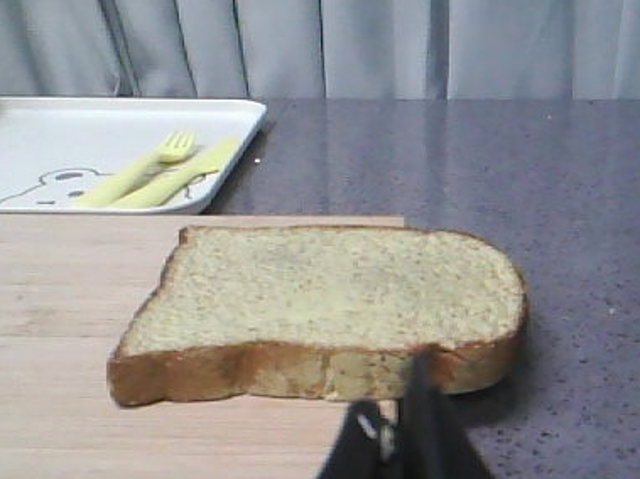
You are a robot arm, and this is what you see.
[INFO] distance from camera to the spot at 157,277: 37.5 cm
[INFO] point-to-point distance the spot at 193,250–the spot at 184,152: 23.7 cm
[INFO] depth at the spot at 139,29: 76.4 cm
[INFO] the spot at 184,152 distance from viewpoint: 58.1 cm
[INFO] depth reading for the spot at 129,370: 27.4 cm
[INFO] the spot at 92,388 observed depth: 29.1 cm
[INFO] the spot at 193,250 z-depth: 35.5 cm
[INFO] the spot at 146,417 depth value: 27.4 cm
